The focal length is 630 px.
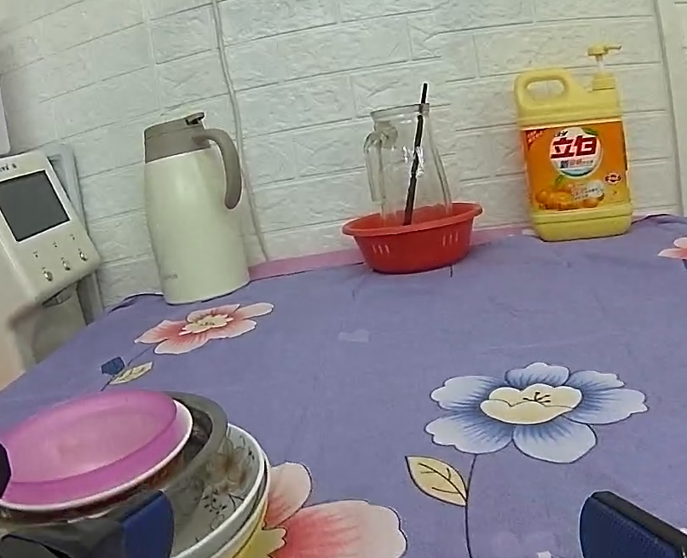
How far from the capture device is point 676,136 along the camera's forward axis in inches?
34.27

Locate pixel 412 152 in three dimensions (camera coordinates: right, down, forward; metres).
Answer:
(0.086, -0.159, 0.785)

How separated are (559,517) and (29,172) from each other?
0.908m

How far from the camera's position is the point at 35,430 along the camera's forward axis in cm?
29.6

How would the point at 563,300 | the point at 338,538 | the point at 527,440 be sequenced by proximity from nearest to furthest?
the point at 338,538
the point at 527,440
the point at 563,300

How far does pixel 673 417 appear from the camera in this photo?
327 mm

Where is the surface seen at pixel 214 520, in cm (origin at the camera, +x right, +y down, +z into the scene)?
(-5.6, 10.2, 25.4)

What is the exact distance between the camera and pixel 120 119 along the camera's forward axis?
963 millimetres

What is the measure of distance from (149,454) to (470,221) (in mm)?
613

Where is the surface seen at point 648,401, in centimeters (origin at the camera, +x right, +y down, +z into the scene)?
(18.7, 7.3, 35.4)

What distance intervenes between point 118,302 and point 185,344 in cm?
42.8

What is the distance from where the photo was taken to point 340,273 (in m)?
0.857

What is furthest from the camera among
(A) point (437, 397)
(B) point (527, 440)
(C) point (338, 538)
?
(A) point (437, 397)

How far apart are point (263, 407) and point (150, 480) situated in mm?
217

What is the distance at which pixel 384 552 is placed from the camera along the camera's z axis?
0.272m

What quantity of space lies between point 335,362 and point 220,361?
12.3 cm

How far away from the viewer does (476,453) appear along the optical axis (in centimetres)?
34.4

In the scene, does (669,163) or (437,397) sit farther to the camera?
(669,163)

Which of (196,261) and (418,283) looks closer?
(418,283)

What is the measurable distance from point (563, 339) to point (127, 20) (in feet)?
2.715

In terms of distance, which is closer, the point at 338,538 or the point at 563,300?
the point at 338,538

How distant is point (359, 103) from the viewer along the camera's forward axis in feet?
3.023

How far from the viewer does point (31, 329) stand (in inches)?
33.98
